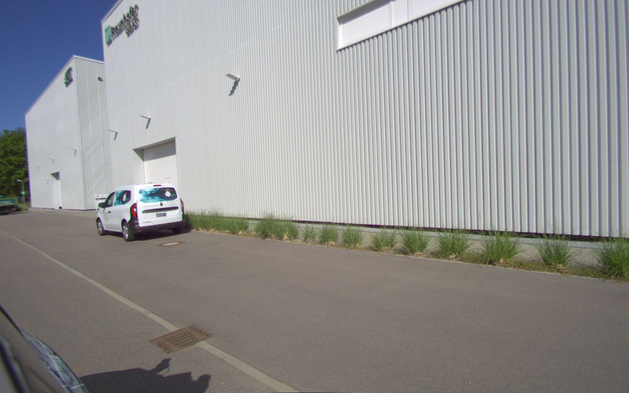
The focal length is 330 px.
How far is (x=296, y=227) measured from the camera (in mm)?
8884

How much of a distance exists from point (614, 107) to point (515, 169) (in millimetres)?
1921

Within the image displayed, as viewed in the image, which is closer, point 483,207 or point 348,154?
point 483,207

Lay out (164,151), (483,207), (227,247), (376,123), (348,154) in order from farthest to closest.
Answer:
(164,151), (348,154), (376,123), (227,247), (483,207)

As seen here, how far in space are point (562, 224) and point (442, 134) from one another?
10.5ft

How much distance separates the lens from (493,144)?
7.54m

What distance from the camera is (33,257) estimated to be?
8828 mm

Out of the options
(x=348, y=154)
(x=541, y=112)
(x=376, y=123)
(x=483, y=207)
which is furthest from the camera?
(x=348, y=154)

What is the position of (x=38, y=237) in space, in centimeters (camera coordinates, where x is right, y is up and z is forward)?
(-1120, -171, 1352)

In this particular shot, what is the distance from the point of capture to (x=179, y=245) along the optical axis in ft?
31.1

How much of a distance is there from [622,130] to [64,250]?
45.8 ft

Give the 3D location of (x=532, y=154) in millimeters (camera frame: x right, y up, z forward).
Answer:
(4829, 854, 7080)

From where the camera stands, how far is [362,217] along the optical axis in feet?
33.0

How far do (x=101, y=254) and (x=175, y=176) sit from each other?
11616 mm

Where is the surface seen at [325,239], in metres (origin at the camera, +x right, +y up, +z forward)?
(0.39, -1.02, 7.83)

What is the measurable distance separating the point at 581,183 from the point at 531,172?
0.91m

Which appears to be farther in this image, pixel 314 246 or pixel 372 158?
pixel 372 158

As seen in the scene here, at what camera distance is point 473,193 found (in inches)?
310

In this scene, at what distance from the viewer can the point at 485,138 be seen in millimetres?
7642

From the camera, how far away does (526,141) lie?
7136 millimetres

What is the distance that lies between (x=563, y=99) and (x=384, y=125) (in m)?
4.09

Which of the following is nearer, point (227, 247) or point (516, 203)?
point (516, 203)

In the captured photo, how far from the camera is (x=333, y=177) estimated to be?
1071 centimetres
